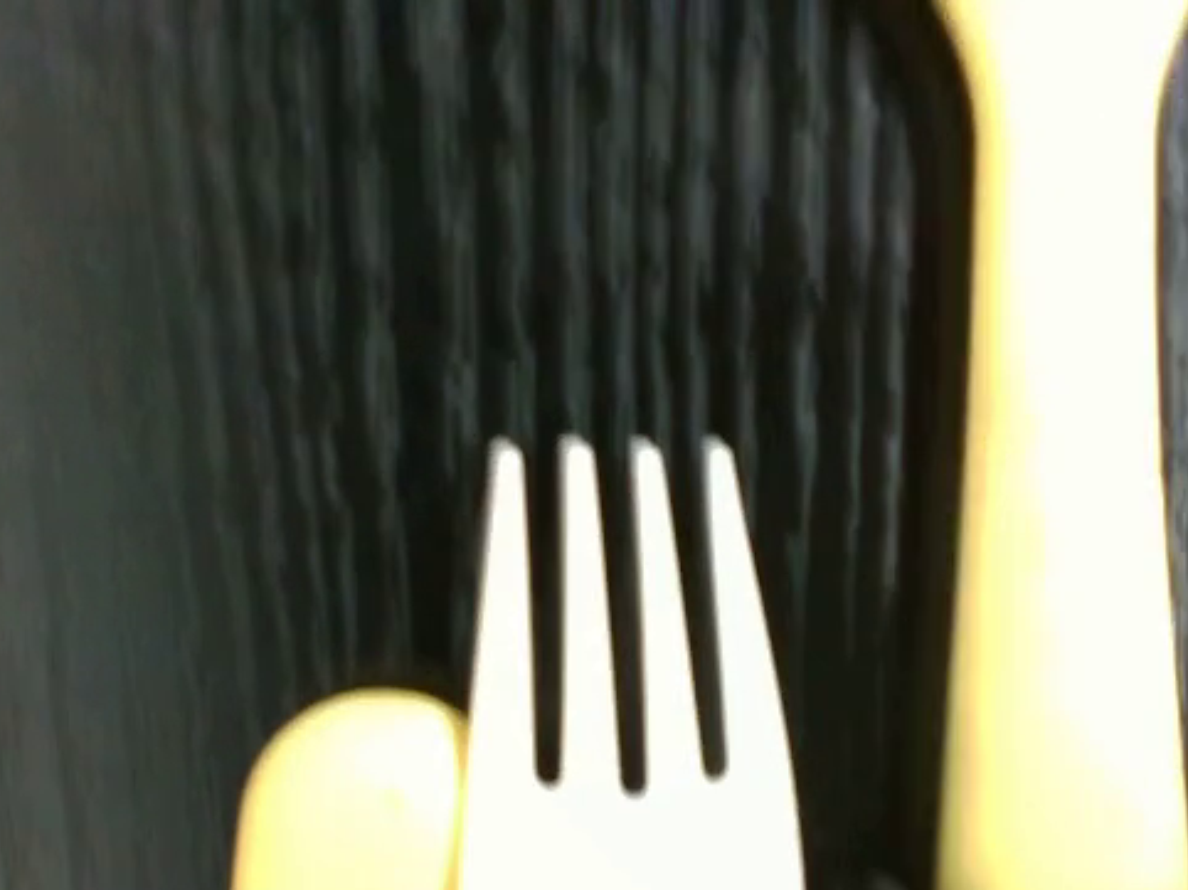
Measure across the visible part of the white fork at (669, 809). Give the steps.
Real size ≈ 2.5 cm
Edges: (467, 809), (797, 809)
Apparent size = 797 - 467 = 330 px
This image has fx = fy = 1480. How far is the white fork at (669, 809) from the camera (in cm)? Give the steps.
Depth = focal length × real size / apparent size = 1480 × 2.5 / 330 = 11.2 cm
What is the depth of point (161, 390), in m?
0.113
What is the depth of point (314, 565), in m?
0.115
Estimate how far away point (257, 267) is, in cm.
11.1
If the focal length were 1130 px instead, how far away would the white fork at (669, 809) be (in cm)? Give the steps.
Depth = focal length × real size / apparent size = 1130 × 2.5 / 330 = 8.6 cm
